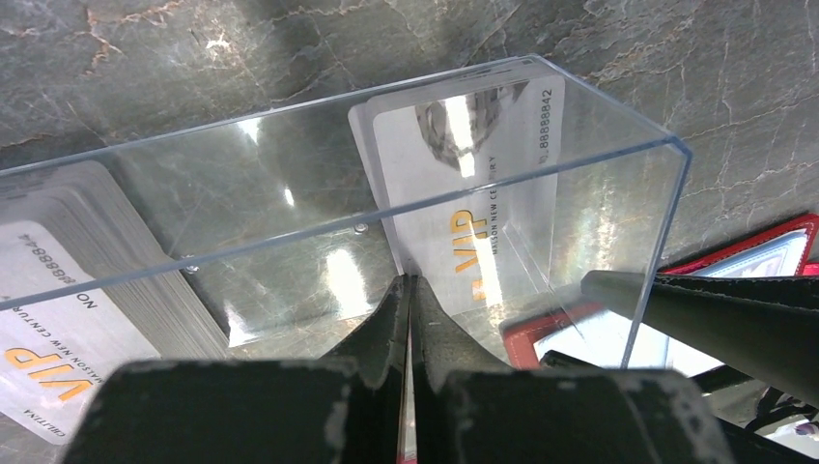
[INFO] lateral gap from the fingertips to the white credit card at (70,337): left 94 millimetres
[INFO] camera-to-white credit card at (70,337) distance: 115 millimetres
